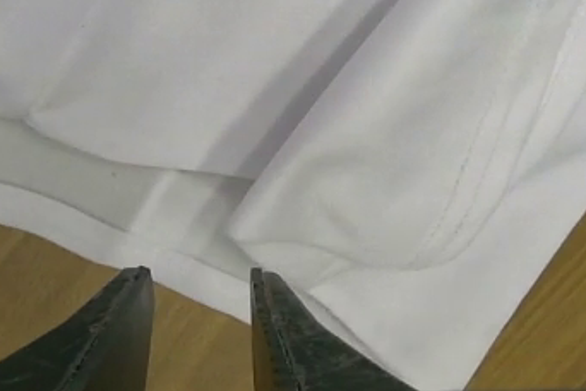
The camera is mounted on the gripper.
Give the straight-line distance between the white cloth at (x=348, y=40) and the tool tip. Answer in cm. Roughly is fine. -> 9
